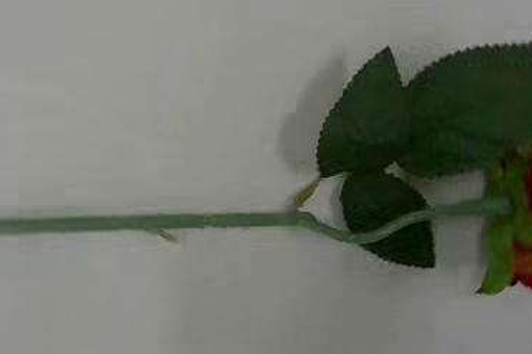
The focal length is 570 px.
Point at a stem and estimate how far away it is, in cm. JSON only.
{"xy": [161, 224], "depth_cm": 23.4}
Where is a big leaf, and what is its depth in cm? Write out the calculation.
Pixel: (473, 109)
Edges: (482, 46), (490, 162)
Apparent span = sqrt((490 - 482)^2 + (162 - 46)^2) = 116 px
True span: about 4.3 cm
Distance = focal length * true span / apparent span = 570 * 4.3 / 116 = 21.1 cm
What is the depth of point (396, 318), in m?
0.258
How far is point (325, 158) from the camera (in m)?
0.223
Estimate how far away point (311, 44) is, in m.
0.232
